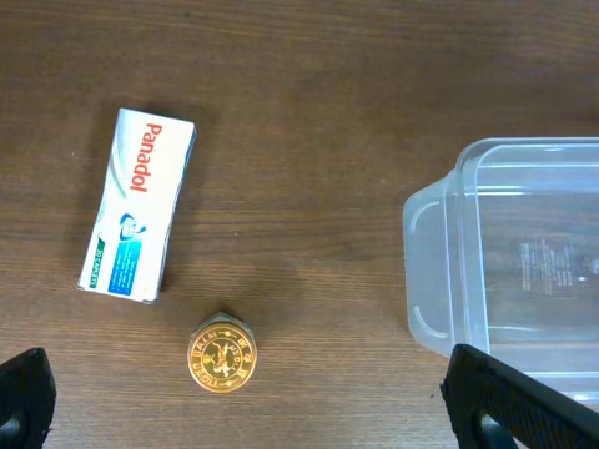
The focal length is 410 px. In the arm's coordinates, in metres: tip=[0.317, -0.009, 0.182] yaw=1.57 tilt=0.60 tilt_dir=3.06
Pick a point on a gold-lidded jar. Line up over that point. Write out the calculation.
Gold-lidded jar: at (222, 349)
Spot straight below the gripper: (236, 312)
Error right in the picture ≈ -0.008 m
Error up in the picture ≈ -0.018 m
Picture right, in the arm's axes = (cos(yaw), sin(yaw)) = (cos(1.57), sin(1.57)) = (0.001, 1.000)
Picture up, in the arm's axes = (-sin(yaw), cos(yaw)) = (-1.000, 0.001)
Move = error right × picture right + error up × picture up = -0.008 × (0.001, 1.000) + (-0.018) × (-1.000, 0.001) = (0.018, -0.008) m
Goal = tip + move = (0.317, -0.009) + (0.018, -0.008) = (0.335, -0.017) m
Distance to move = √(0.018² + (-0.008)²) = 0.01970 m
Lined up already (within 0.02 m)? 0.01970 < 0.02, so yes
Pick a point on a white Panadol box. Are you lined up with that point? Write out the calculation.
White Panadol box: at (154, 137)
Spot straight below the gripper: (236, 312)
Error right in the picture ≈ -0.056 m
Error up in the picture ≈ 0.115 m
Picture right, in the arm's axes = (cos(yaw), sin(yaw)) = (cos(1.57), sin(1.57)) = (0.001, 1.000)
Picture up, in the arm's axes = (-sin(yaw), cos(yaw)) = (-1.000, 0.001)
Move = error right × picture right + error up × picture up = -0.056 × (0.001, 1.000) + 0.115 × (-1.000, 0.001) = (-0.115, -0.056) m
Goal = tip + move = (0.317, -0.009) + (-0.115, -0.056) = (0.202, -0.065) m
Distance to move = √((-0.115)² + (-0.056)²) = 0.128 m
Lined up (within 0.02 m)? 0.128 ≥ 0.02, so no
